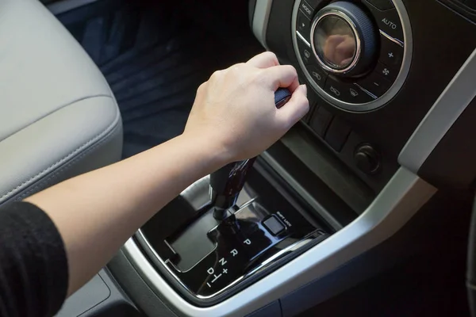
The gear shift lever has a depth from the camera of 82.6 cm.
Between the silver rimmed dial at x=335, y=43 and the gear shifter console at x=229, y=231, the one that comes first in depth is the silver rimmed dial.
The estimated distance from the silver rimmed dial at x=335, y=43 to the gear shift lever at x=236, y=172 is 16.0 cm.
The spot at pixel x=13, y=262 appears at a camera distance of 61.8 cm.
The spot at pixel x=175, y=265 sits 86.7 cm from the camera.
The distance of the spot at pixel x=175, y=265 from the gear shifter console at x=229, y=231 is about 6.6 cm.
